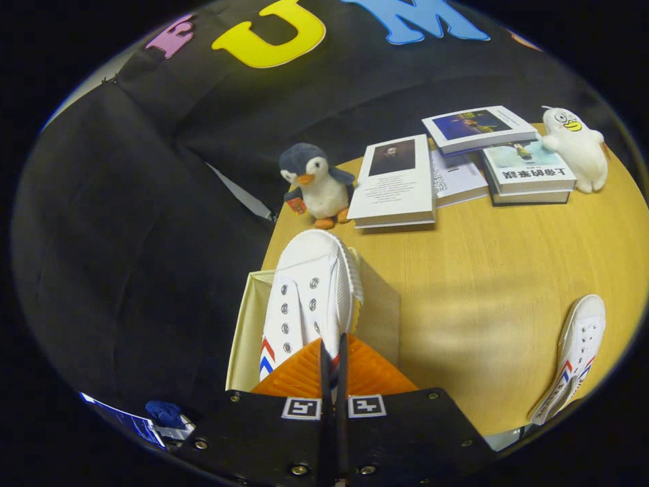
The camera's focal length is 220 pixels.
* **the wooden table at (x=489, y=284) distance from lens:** 276 mm
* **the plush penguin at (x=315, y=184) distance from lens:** 465 mm
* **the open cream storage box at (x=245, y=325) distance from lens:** 298 mm
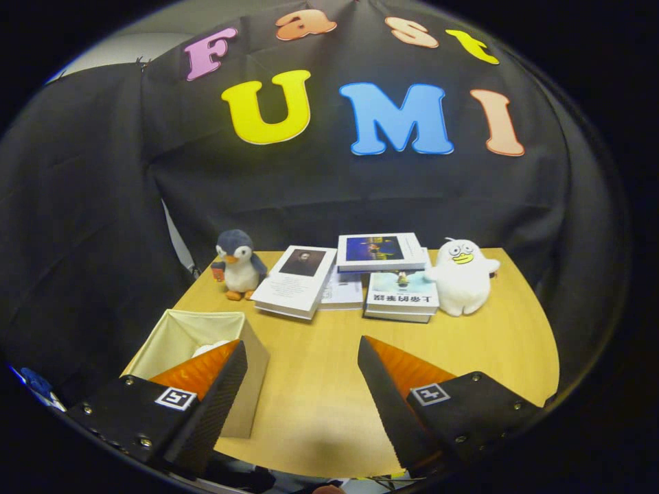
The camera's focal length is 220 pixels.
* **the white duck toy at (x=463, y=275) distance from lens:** 450 mm
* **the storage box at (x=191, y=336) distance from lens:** 403 mm
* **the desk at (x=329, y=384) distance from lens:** 377 mm
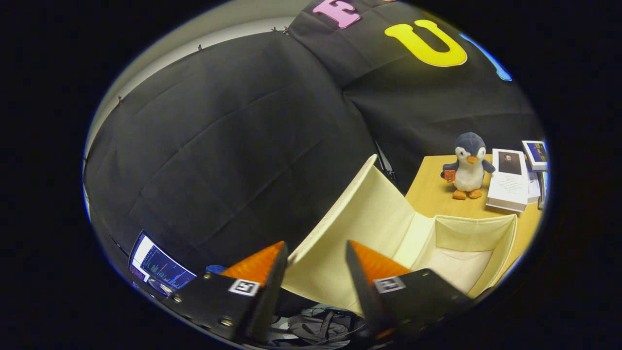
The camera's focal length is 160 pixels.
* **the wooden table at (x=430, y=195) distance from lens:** 496 mm
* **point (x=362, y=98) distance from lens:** 753 mm
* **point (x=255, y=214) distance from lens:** 586 mm
